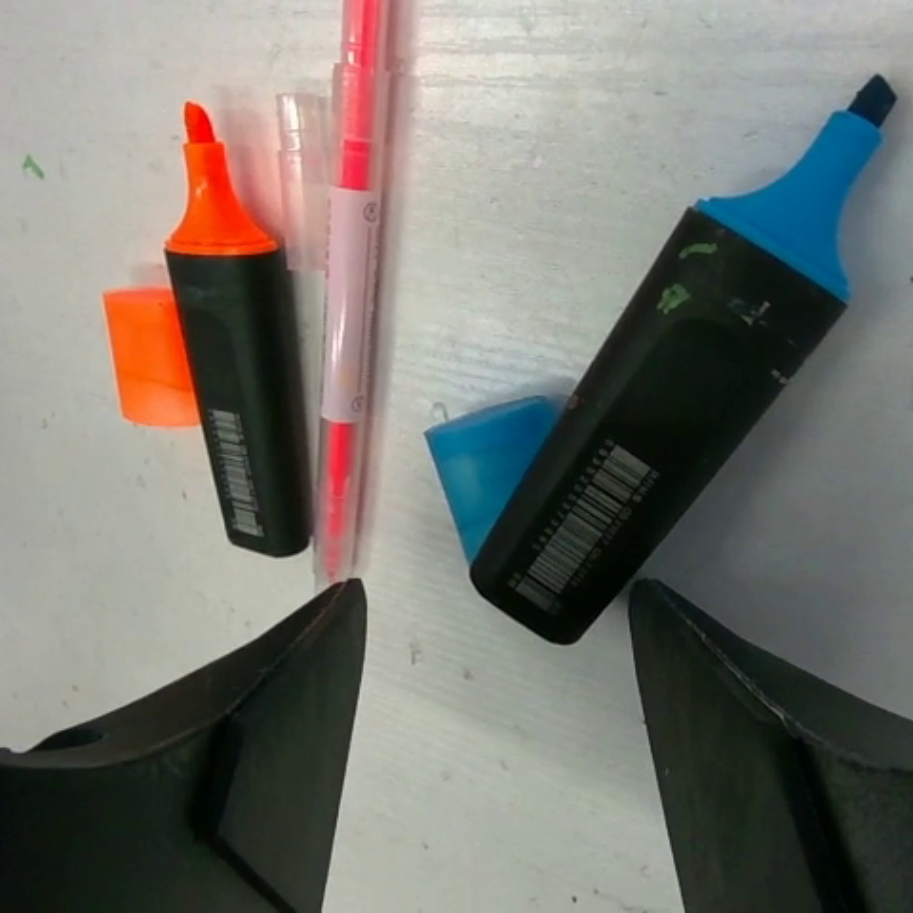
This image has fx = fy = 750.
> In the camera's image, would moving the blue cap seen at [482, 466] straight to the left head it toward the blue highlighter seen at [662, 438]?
no
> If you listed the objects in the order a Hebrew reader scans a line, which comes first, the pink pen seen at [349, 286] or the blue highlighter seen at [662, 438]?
the blue highlighter
